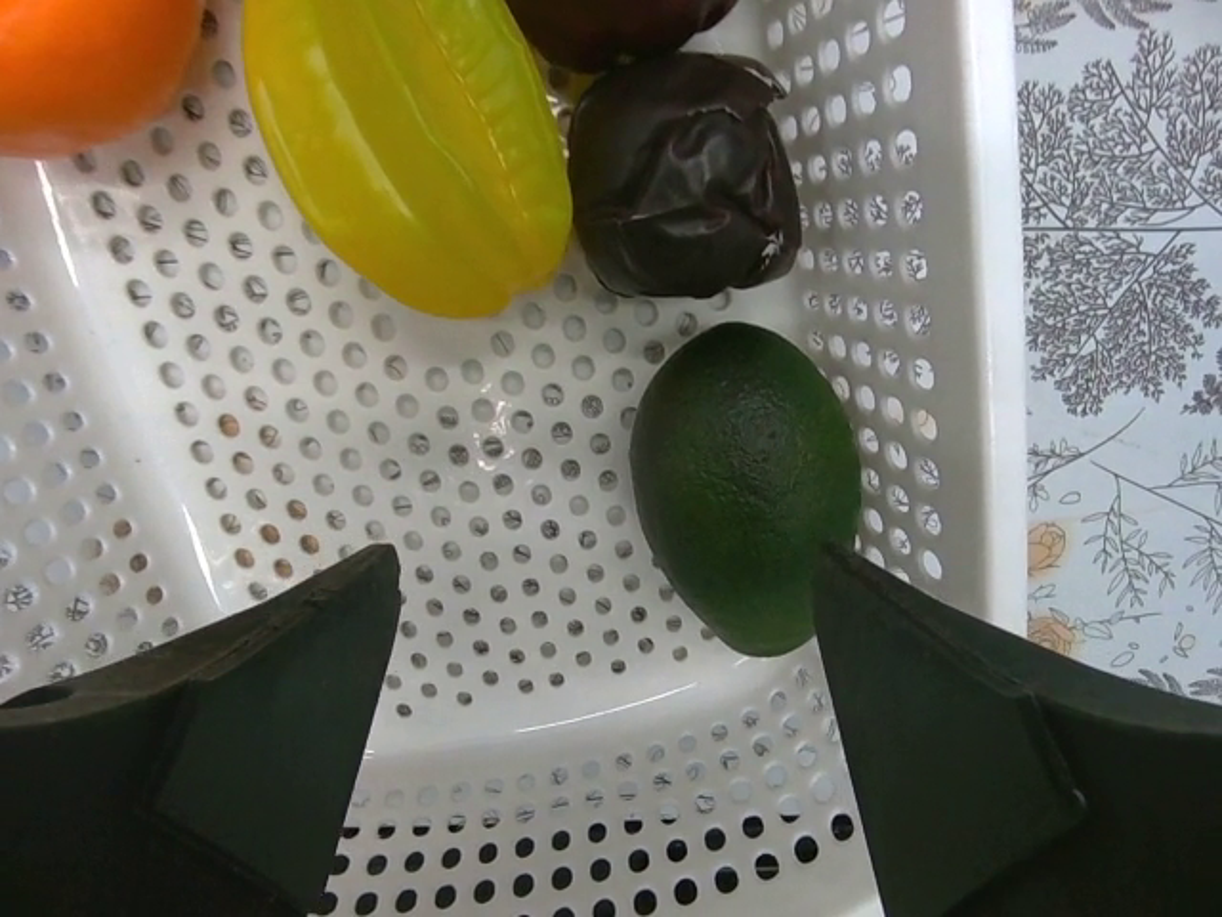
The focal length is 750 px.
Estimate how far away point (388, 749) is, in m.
0.26
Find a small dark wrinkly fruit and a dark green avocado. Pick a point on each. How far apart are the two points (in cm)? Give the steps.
Small dark wrinkly fruit: at (686, 172), depth ≈ 15.7 cm
Dark green avocado: at (745, 480), depth ≈ 17.4 cm
Offset across the image ≈ 6.6 cm
Depth offset = 17.4 - 15.7 = 1.7 cm
Distance = sqrt(offset across the image^2 + depth offset^2) = sqrt(6.6^2 + 1.7^2) = 6.8 cm
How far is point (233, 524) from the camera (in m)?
0.23
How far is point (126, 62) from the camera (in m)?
0.15
